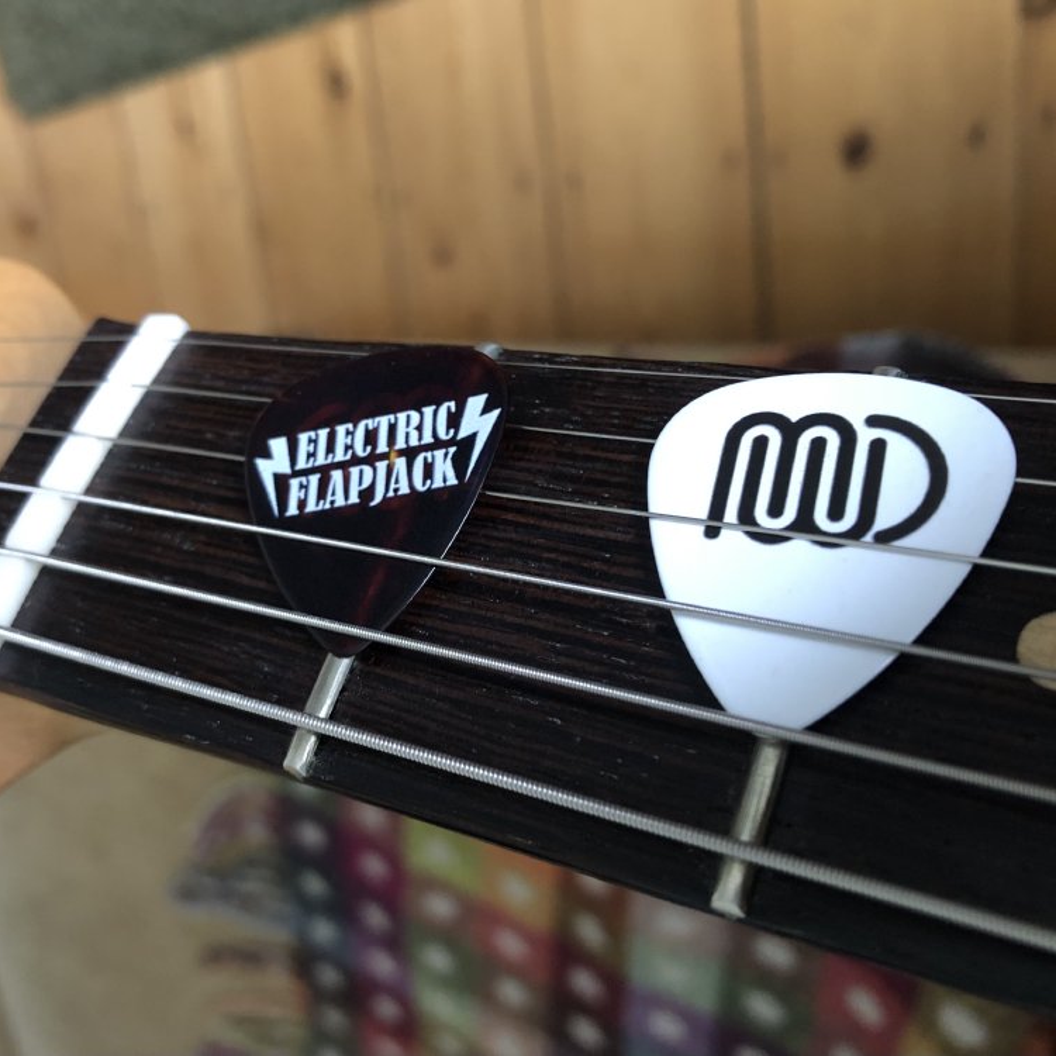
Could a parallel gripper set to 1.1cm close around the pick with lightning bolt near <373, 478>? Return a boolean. False
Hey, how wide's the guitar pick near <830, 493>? 3cm.
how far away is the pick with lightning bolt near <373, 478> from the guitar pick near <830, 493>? 4cm.
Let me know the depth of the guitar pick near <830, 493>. 12cm.
